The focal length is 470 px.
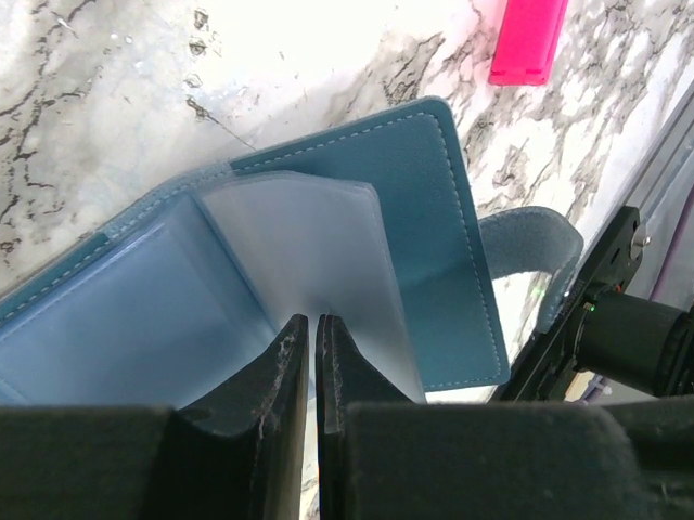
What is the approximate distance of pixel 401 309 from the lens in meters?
0.132

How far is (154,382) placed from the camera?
0.132 m

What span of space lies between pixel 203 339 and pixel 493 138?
17.0 centimetres

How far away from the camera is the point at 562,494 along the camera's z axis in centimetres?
3.1

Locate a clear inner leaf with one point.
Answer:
(309,244)

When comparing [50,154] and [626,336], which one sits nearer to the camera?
[50,154]

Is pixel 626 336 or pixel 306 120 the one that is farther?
pixel 626 336

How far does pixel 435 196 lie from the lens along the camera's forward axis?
12.1 cm

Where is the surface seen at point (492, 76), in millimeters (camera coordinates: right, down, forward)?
(67, -84, 216)

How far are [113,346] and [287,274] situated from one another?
50mm

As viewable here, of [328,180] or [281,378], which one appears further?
[328,180]

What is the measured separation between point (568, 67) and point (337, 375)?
9.77 inches

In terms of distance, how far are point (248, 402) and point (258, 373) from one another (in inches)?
0.60

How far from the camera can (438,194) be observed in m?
0.121

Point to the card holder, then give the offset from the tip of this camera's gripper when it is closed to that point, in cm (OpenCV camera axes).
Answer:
[422,185], offset (2.9, -3.9, -2.8)

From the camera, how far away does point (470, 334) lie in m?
0.141

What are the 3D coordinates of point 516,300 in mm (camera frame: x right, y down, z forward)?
(105, 25, 290)

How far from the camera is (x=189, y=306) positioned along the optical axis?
0.134m

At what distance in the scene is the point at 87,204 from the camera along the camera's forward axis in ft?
0.393
